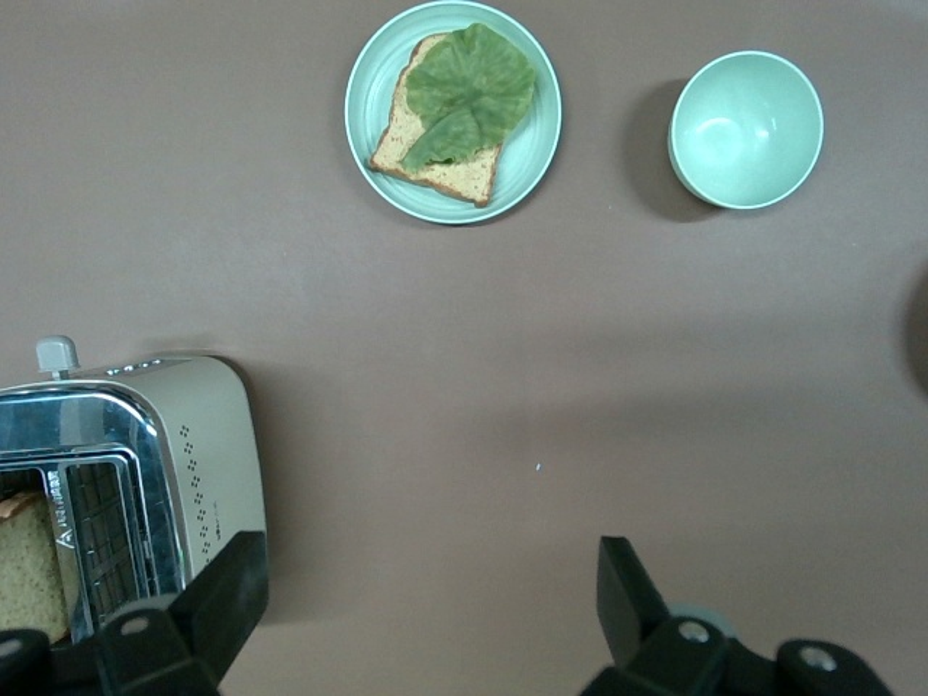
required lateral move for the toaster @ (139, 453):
left
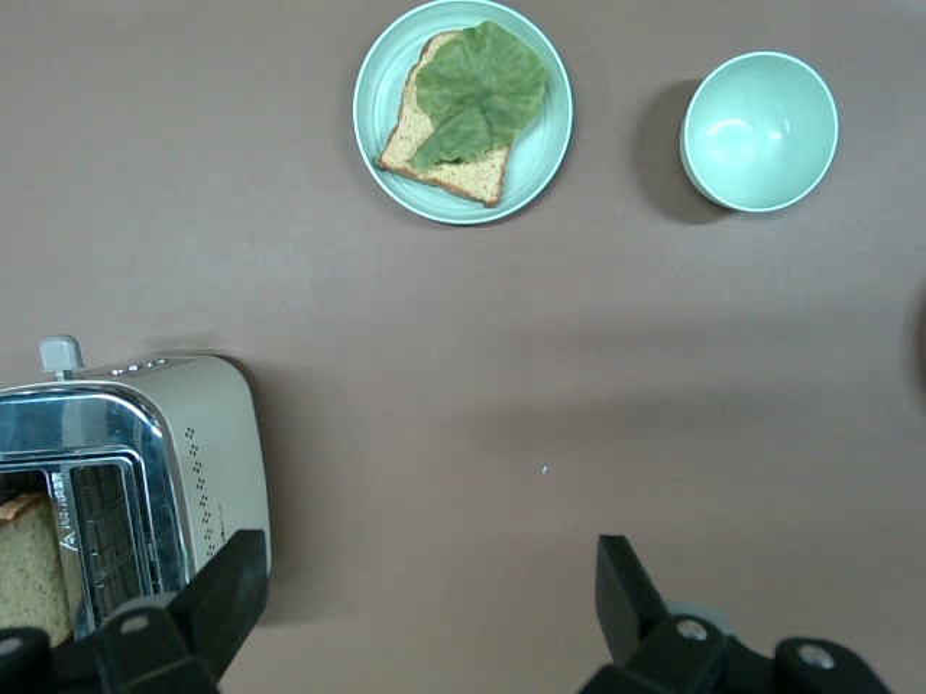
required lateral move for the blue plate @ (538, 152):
right
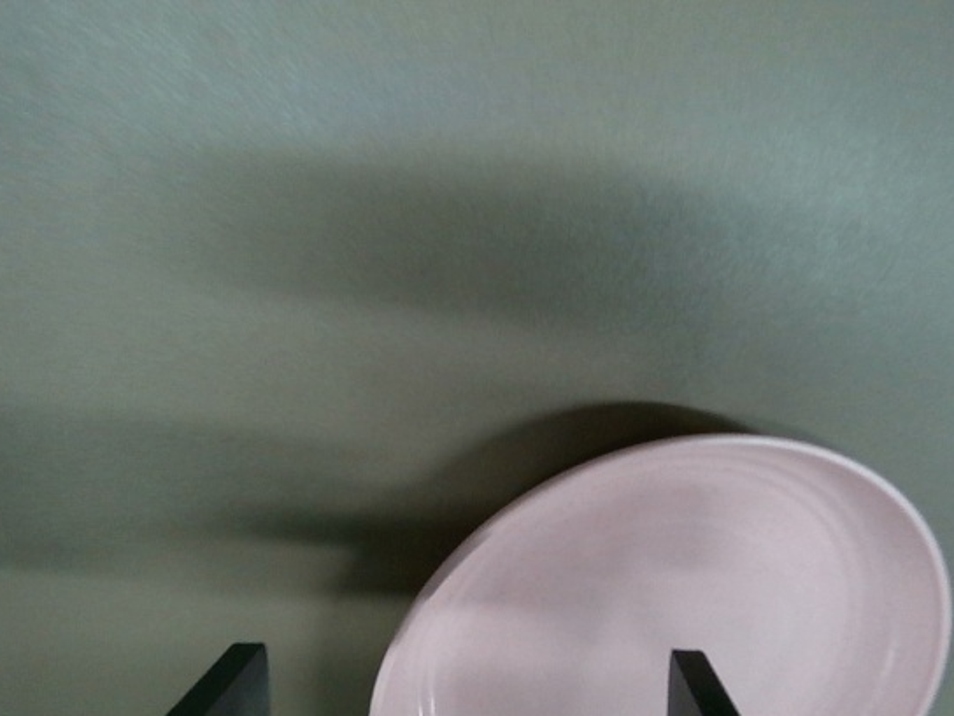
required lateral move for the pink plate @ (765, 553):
right
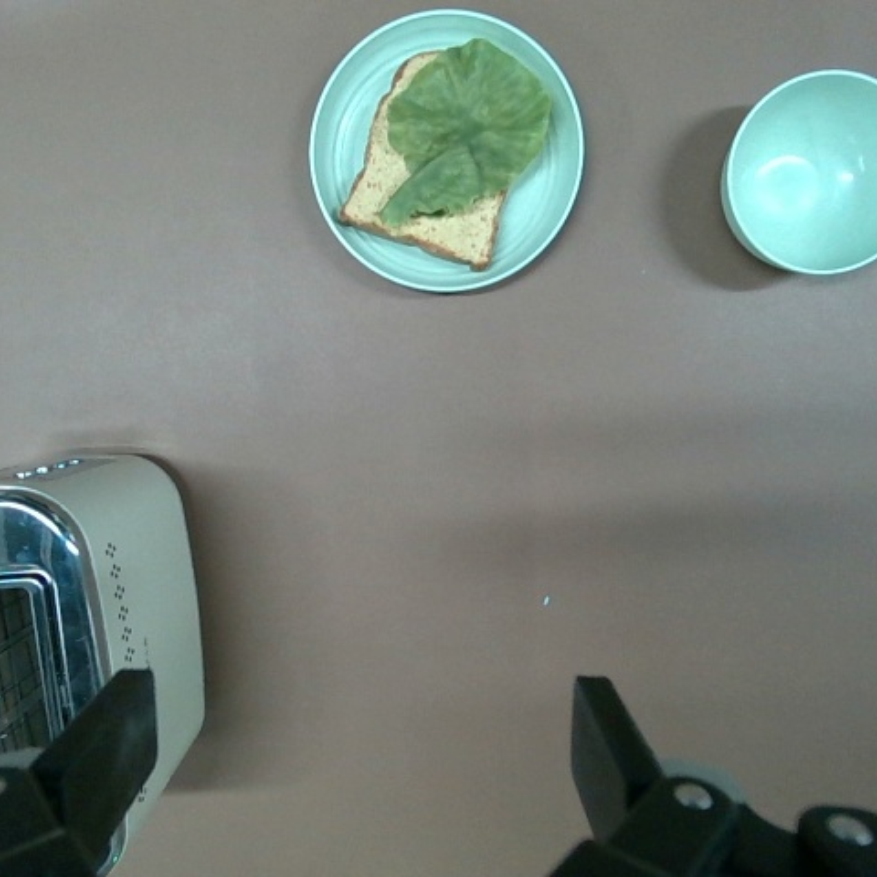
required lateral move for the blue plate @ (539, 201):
right
